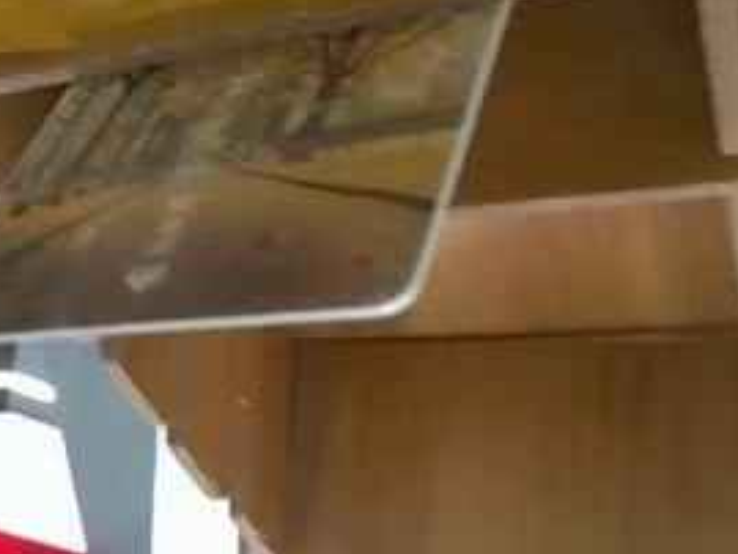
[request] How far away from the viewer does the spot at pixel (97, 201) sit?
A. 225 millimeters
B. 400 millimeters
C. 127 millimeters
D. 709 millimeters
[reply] C.
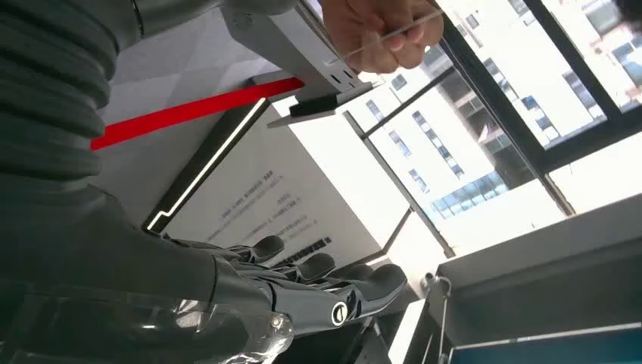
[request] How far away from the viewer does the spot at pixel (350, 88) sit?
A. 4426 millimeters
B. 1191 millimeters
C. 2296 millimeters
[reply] B.
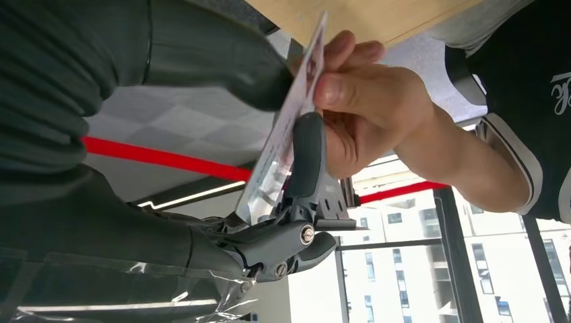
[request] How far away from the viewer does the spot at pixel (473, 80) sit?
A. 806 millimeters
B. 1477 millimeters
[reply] A.
